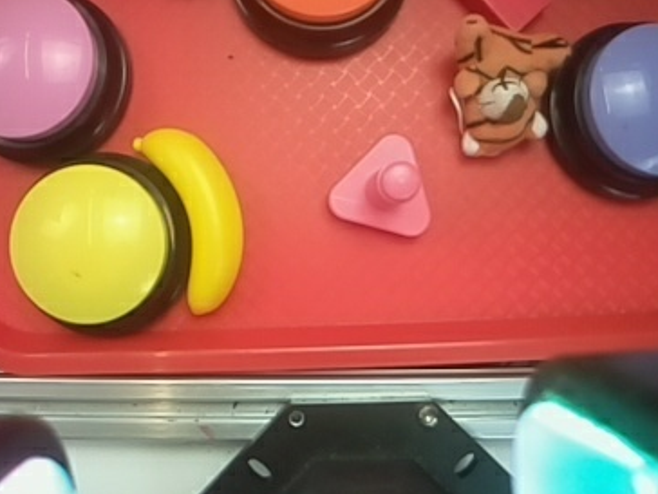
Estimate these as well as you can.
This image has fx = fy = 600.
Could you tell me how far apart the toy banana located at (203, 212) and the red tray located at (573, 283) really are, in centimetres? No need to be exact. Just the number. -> 18
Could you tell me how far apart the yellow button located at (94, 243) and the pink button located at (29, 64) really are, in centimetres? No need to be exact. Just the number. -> 9
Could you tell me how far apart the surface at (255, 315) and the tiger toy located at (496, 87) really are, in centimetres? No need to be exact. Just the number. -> 15
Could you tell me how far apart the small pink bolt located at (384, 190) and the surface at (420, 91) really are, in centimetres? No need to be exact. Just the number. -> 8
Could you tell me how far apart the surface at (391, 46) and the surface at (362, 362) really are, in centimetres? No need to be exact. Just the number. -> 16
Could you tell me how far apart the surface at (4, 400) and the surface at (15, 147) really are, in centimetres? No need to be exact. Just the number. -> 12
